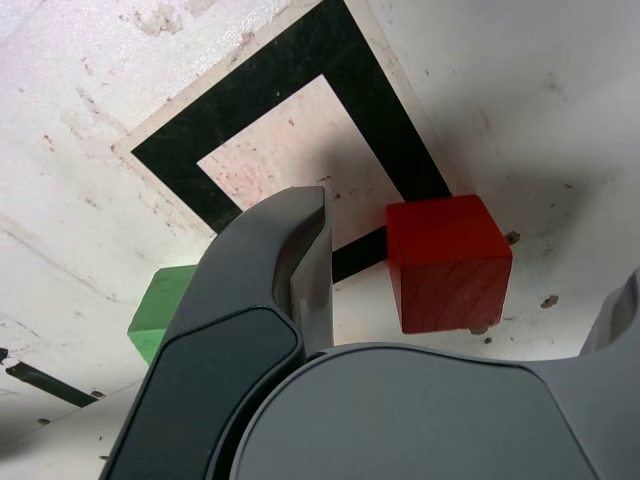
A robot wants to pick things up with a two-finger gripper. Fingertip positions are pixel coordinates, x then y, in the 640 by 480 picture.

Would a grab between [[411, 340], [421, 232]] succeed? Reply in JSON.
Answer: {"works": false, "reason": "finger_hits_object"}

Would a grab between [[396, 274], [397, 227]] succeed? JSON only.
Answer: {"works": false, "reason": "too_narrow"}

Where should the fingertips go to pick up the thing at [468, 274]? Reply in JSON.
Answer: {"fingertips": [[341, 270], [531, 243]]}

